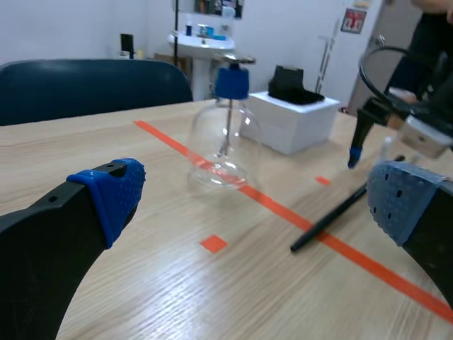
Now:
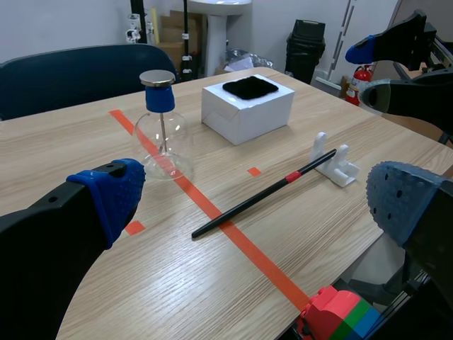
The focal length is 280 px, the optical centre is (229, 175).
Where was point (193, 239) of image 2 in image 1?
[294, 253]
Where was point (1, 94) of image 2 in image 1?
[1, 97]
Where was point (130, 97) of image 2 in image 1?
[152, 110]
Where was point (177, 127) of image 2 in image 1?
[247, 121]
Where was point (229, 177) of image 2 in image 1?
[298, 186]
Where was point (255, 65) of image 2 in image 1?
hidden
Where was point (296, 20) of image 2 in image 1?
[277, 67]
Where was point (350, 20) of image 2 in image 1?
[327, 66]
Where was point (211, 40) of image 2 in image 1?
[196, 82]
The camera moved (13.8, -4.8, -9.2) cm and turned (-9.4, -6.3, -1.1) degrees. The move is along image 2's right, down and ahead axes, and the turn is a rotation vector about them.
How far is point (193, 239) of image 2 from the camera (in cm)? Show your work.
Same point in image 1: (294, 253)
Lens distortion: small
Corrected for the turn = (294, 253) rotated by (9.4, 6.3, 1.1) degrees = (324, 208)
Disparity in x = 324 - 193 = 131 px
Pixels from centre = 324 - 229 = 95 px
Depth = (focal length * move right - pixels from centre * move ahead) / disparity = (280 * 13.8 - 95 * (-9.2)) / 131 = (3864 - (-874)) / 131 = 4738 / 131 = 36.2 cm
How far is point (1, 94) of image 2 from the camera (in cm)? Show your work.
Same point in image 1: (1, 97)
Lens distortion: small
Corrected for the turn = (1, 97) rotated by (9.4, 6.3, 1.1) degrees = (39, 49)
Disparity in y = 49 - 94 = -45 px
Pixels from centre = 49 - 175 = -126 px
Depth = (focal length * move down - pixels from centre * move ahead) / disparity = (280 * (-4.8) - (-126) * (-9.2)) / (-45) = (-1344 - 1159.2) / (-45) = -2503.2 / (-45) = 55.6 cm
